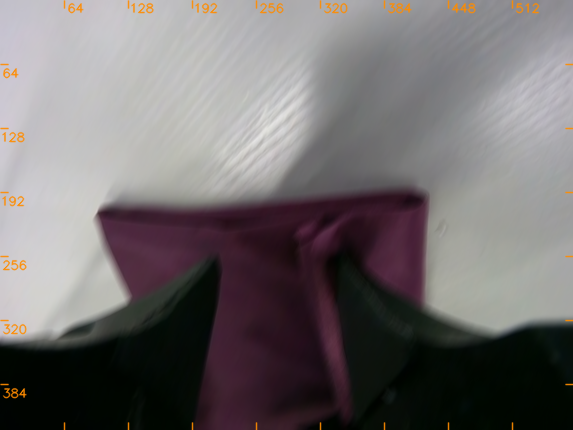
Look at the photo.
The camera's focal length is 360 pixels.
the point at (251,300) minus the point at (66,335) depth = 5.2 in
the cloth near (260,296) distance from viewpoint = 7.9 in
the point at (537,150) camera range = 5.4 in
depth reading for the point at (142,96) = 6.7 in
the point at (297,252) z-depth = 7.0 in
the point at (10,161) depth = 8.4 in
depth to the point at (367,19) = 5.2 in
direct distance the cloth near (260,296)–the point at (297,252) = 1.7 in
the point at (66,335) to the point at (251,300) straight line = 5.4 in
